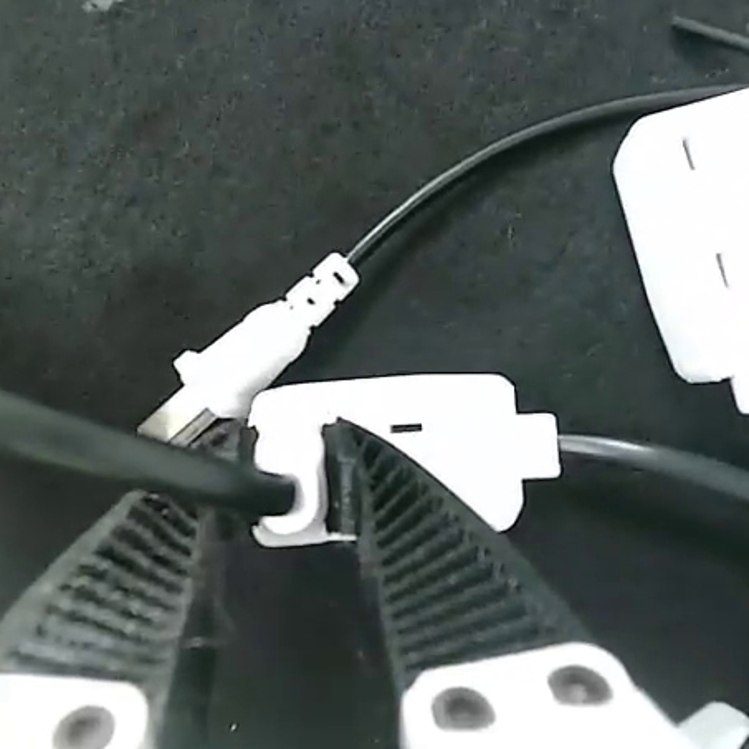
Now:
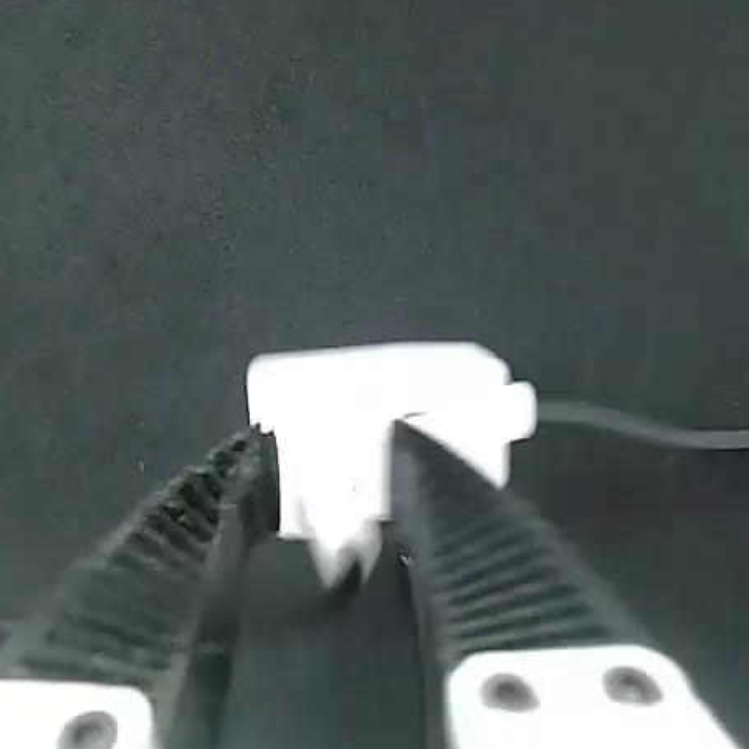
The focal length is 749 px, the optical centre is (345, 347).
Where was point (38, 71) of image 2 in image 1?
out of view
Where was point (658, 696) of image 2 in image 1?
on the gripper
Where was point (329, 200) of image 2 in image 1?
out of view
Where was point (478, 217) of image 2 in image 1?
out of view
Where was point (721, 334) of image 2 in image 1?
out of view
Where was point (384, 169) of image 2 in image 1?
out of view
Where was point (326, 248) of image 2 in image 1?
out of view
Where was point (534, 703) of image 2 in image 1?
on the gripper
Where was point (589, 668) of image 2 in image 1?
on the gripper
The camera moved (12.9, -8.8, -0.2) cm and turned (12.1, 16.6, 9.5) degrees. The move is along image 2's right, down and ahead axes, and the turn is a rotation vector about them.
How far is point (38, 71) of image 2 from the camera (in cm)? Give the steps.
Match in image 1: out of view, so can't triangulate
Estimated depth ≈ 21.6 cm
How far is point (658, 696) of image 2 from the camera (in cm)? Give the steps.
Match in image 1: it moves with the camera, so can't triangulate
Estimated depth ≈ 7.6 cm
